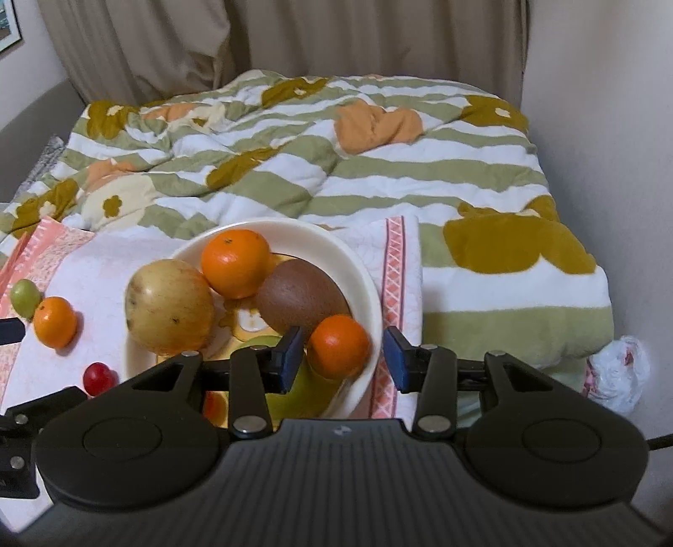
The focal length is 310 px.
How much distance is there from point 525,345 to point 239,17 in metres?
1.346

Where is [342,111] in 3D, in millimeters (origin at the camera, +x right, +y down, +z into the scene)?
(6, -366, 722)

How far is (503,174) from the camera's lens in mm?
565

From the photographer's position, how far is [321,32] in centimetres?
99.3

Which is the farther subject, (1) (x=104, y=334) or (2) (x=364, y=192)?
(2) (x=364, y=192)

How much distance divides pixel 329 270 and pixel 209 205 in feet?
1.381

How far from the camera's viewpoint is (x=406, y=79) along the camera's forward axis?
0.950 meters

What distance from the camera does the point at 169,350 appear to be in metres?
0.187

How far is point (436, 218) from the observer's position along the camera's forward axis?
456 mm

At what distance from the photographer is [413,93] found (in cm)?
85.8

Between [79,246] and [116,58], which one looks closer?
[79,246]

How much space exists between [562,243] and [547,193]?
0.707ft

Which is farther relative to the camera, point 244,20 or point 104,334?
point 244,20

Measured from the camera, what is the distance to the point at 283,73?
3.758ft

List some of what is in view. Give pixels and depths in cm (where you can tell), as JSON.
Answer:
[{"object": "bowl", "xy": [370, 290], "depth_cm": 20.4}, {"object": "small orange", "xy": [338, 345], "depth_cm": 16.8}, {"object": "plastic bag", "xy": [618, 370]}]

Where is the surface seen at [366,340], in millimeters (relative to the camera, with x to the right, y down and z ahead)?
(15, 46, 176)

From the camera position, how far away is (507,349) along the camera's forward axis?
32.2 centimetres

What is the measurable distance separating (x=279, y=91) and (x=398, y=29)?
516mm
